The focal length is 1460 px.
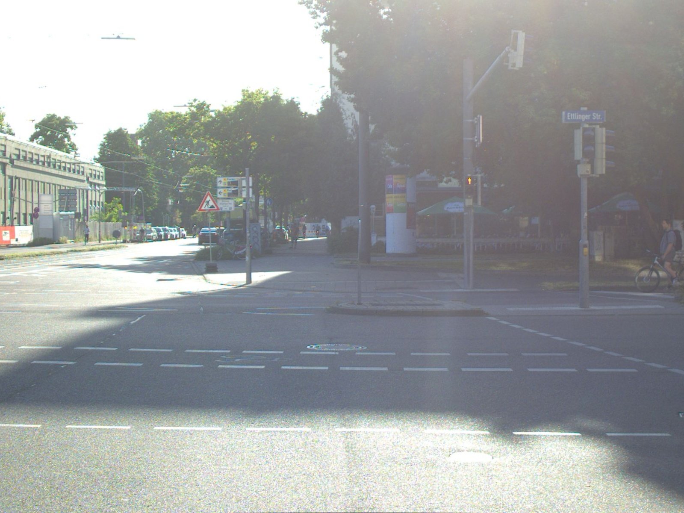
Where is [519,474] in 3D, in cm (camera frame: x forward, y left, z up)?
(963, -116, -142)

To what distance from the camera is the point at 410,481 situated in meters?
9.24

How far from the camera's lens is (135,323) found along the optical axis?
22.7 m

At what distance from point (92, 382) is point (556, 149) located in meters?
34.6

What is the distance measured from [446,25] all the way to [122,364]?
3368 centimetres

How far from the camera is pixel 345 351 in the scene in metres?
18.5

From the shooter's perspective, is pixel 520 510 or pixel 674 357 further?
pixel 674 357

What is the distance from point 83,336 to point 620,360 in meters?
7.35

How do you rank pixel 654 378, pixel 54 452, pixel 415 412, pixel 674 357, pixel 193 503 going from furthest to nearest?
pixel 674 357
pixel 654 378
pixel 415 412
pixel 54 452
pixel 193 503

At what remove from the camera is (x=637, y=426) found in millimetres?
12104

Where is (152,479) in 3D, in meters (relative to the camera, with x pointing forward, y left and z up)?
(9.31, 1.20, -1.40)

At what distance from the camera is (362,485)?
9107 mm

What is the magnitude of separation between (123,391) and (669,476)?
600cm

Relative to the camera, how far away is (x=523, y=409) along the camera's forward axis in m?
13.1

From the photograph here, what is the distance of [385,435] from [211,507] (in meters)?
3.10

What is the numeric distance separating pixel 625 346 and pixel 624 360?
1833 millimetres

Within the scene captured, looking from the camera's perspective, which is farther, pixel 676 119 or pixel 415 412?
pixel 676 119

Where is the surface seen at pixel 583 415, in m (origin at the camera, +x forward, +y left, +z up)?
(12.83, -2.12, -1.38)

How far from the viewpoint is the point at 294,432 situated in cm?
1137

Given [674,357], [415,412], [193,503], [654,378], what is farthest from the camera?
[674,357]

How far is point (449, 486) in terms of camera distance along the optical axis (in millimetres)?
9141

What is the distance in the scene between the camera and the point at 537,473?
9.74 m

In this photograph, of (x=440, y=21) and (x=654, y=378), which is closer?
(x=654, y=378)
